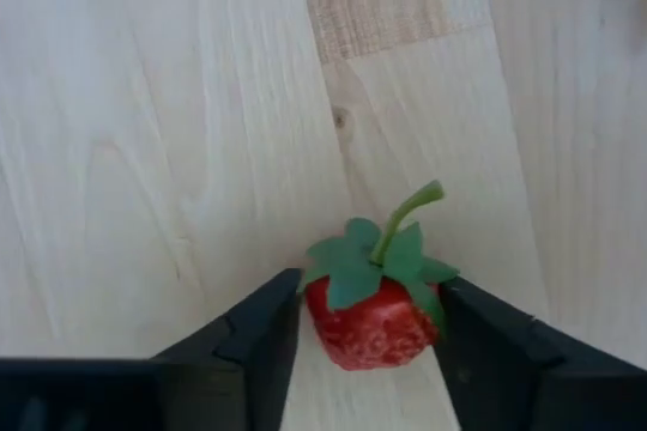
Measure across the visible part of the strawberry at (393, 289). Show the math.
True size ≈ 3.5 cm
Endpoints: (360, 217), (421, 351)
Apparent size = √((421 - 360)² + (351 - 217)²) = 147 px
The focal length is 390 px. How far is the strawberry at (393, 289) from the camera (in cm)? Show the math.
Depth = focal length · true size / apparent size = 390 · 3.5 / 147 = 9.3 cm
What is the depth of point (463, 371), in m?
0.077
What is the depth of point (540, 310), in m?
0.104
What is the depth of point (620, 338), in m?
0.104
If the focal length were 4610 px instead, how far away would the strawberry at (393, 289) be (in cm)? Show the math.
Depth = focal length · true size / apparent size = 4610 · 3.5 / 147 = 109.8 cm
